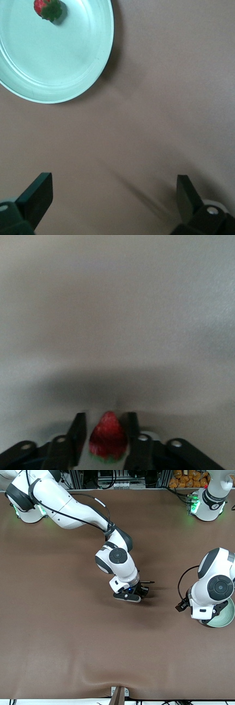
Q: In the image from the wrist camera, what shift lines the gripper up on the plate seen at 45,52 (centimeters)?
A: left 10.5 and up 12.5
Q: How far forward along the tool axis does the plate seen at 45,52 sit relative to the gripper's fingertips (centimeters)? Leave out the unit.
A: 13.9
